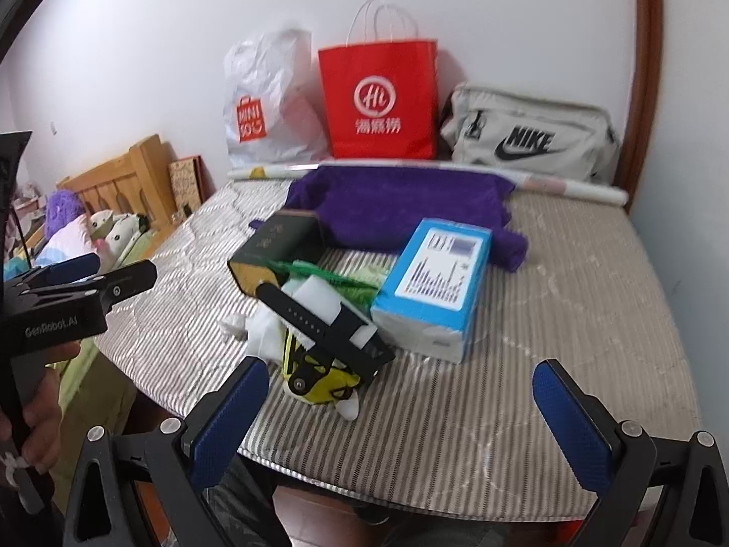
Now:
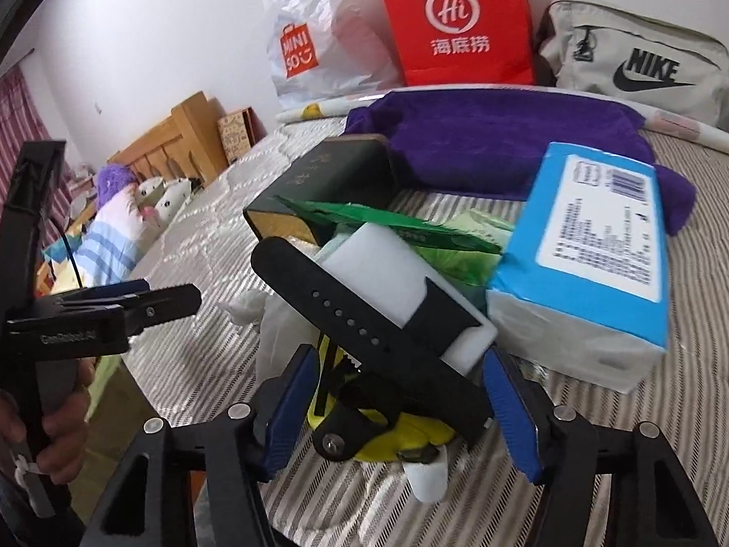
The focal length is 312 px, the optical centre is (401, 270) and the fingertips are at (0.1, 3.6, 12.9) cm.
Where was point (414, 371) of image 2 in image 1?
[337, 346]
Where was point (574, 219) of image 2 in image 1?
[420, 271]
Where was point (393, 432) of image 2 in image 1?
[328, 377]
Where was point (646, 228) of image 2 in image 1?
[464, 272]
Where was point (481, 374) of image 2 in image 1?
[370, 349]
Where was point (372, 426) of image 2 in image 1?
[318, 374]
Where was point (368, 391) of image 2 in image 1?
[316, 356]
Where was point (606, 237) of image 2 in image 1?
[436, 279]
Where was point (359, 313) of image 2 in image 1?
[310, 318]
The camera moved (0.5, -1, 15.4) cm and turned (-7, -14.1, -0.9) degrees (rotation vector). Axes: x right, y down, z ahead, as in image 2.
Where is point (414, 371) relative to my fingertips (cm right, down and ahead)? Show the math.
Match in image 1: (337, 346)
Lens distortion: small
Corrected for the turn = (337, 346) rotated by (7, 14.1, 0.9) degrees = (414, 305)
Shift in y = 305 - 371 = -66 px
Pixels from centre = 305 - 270 = 35 px
Depth = (focal length * move down - pixels from centre * move ahead) / shift = (312 * (-1) - 35 * 15.4) / (-66) = (-312 - 539) / (-66) = -851 / (-66) = 12.9 cm
Right of the camera = (x - centre x) * depth / focal length = (414 - 401) * 12.9 / 312 = 0.5 cm
Down from the camera = (y - centre y) * depth / focal length = (371 - 270) * 12.9 / 312 = 4.2 cm
Offset = (right, down, depth) - fingertips = (0.5, 4.2, 12.9) - (0.1, 3.6, 12.9) = (0.4, 0.6, 0.0) cm
Is that point where the fingertips would close? yes
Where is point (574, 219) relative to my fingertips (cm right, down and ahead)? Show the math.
Match in image 1: (420, 271)
Lens distortion: too large to triangulate
Depth by eye ~ 14.5 cm
Right of the camera ~ 9.2 cm
Down from the camera ~ -2.7 cm
Offset = (right, down, depth) - fingertips = (9.2, -2.7, 14.5) - (0.1, 3.6, 12.9) = (9.1, -6.3, 1.6) cm
Is that point where the fingertips would close? no
